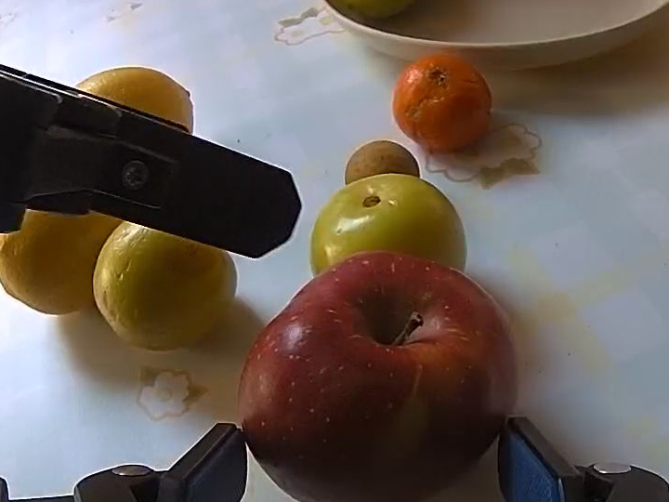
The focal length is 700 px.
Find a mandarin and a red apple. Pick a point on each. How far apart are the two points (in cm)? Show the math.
Mandarin: pixel (441, 99), depth ≈ 25.4 cm
Red apple: pixel (376, 379), depth ≈ 12.7 cm
Offset across the image ≈ 8.8 cm
Depth offset = 25.4 - 12.7 = 12.7 cm
Distance = √(offset across the image² + depth offset²) = √(8.8² + 12.7²) = 15.5 cm
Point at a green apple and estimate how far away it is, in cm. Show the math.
Position in the image: (386, 220)
Opposite edges: (313, 226), (460, 220)
Apparent span = √((460 - 313)² + (226 - 220)²) = 147 px
Physical span ≈ 4.5 cm
Depth = focal length × physical span / apparent span = 700 × 4.5 / 147 = 21.4 cm
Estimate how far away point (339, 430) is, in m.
0.126
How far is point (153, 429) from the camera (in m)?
0.214
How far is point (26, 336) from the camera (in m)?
0.252
